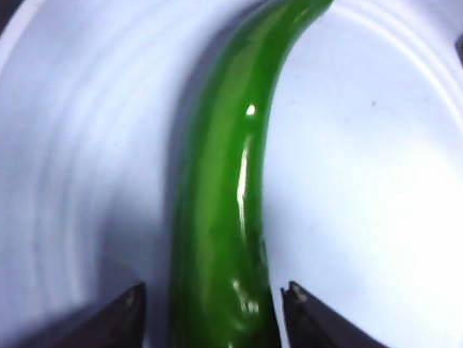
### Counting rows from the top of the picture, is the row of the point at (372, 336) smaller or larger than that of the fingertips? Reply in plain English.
The row number is larger for the point at (372, 336).

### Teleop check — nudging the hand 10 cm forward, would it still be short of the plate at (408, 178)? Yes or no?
no

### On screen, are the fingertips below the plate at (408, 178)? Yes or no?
Yes.

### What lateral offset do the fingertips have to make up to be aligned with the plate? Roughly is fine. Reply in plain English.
7 cm right, approximately.

